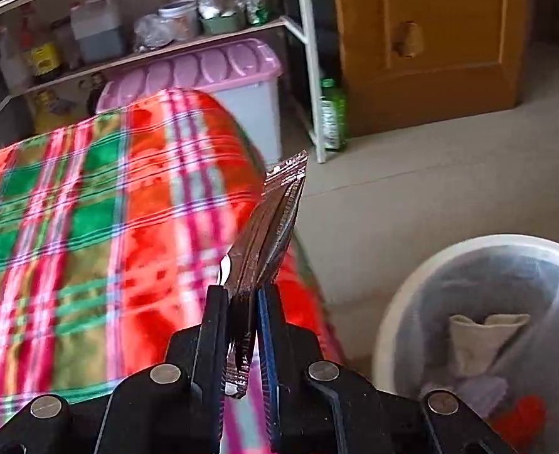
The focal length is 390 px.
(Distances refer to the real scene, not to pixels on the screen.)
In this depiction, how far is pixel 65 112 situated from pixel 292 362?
1.414 m

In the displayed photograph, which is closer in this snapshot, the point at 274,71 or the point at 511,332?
the point at 511,332

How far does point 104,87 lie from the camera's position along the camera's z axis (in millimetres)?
1157

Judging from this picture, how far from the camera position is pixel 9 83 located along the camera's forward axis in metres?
1.007

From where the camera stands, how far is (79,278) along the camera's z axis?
0.841 feet

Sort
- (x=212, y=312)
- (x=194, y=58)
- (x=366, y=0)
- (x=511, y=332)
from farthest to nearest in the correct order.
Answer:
(x=194, y=58), (x=366, y=0), (x=511, y=332), (x=212, y=312)

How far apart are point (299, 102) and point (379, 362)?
1.205 metres

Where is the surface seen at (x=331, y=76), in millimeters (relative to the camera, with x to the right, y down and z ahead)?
(175, -480, 1169)

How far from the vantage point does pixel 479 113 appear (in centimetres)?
130.7

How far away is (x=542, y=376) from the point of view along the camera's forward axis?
0.299 metres

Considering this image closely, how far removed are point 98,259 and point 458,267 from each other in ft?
0.948

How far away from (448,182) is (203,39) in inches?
34.40

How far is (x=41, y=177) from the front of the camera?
0.370 m

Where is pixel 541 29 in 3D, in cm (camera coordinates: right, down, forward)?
(181.3, -126.5, 190.3)

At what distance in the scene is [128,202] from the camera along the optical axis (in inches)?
12.44

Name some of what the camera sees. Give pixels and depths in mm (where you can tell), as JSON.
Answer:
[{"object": "white bin", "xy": [392, 333], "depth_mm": 254}, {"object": "thin brown wrapper", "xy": [273, 220]}]

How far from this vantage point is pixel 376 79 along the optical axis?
3.760 feet
